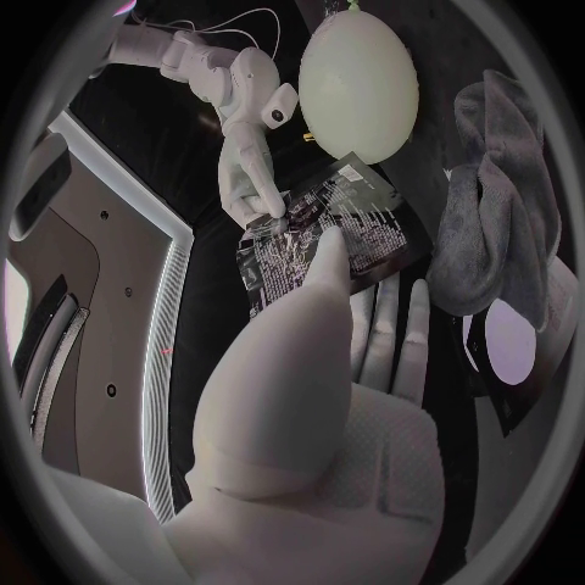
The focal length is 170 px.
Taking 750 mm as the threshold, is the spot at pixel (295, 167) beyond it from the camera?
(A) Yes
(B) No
(A) Yes

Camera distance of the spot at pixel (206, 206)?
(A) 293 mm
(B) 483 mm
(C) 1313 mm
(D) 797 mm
(C) 1313 mm

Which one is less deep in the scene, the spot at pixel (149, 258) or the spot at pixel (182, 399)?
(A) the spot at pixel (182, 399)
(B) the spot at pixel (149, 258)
(A) the spot at pixel (182, 399)

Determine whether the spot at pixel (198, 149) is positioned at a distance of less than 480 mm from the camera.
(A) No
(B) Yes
(A) No

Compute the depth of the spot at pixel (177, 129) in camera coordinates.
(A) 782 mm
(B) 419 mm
(A) 782 mm

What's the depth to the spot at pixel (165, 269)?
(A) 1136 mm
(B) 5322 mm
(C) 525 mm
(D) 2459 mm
(A) 1136 mm

